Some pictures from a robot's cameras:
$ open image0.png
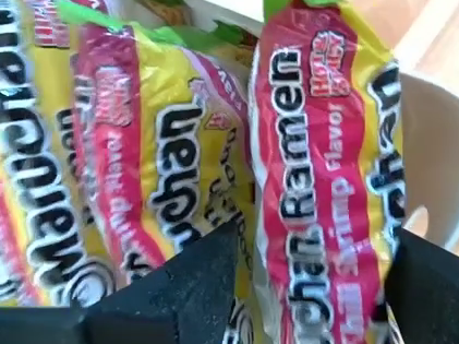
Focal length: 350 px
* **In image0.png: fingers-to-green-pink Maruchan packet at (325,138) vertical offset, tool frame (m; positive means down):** -0.036
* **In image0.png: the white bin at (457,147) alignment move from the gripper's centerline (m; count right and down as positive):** (0.077, -0.010)
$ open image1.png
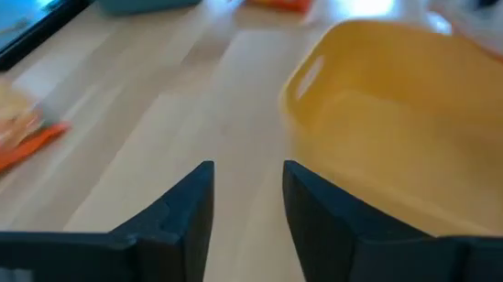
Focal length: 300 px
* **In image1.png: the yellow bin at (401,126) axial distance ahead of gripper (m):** 0.153
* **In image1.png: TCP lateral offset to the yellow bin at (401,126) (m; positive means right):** 0.153
